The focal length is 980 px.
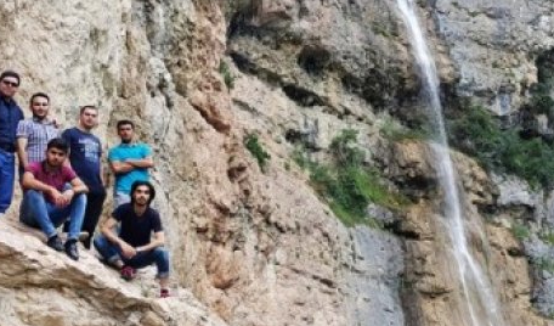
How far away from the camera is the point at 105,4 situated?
512 inches

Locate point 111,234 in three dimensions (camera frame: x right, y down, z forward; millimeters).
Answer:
(-1601, 687, 9544)

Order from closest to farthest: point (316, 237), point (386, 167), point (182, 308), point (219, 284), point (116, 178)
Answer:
point (182, 308) < point (116, 178) < point (219, 284) < point (316, 237) < point (386, 167)

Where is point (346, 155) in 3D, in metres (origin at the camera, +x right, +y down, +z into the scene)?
(1.69, -0.19, 23.71)

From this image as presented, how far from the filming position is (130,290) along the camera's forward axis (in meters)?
8.93

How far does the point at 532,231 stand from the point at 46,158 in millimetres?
20037

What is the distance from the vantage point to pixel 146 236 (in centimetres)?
976

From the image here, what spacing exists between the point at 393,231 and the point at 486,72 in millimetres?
7705

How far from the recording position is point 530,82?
29272mm

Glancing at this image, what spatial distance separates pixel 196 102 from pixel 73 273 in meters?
9.57

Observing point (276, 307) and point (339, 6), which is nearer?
point (276, 307)

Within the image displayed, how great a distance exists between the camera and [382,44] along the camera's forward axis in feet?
87.0

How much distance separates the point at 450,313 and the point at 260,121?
6.04 metres

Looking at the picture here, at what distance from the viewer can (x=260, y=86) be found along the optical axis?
74.3ft

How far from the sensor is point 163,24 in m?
16.7

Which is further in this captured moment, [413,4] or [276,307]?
[413,4]

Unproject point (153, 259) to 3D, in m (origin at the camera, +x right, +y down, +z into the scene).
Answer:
(-1.21, 0.95, 9.66)

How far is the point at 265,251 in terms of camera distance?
1907 cm

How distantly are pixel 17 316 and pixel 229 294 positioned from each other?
9.25m

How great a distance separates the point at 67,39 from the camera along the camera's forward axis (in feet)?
38.9

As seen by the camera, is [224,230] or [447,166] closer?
[224,230]

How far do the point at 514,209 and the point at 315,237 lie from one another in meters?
8.64

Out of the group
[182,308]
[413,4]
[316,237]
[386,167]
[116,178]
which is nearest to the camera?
[182,308]
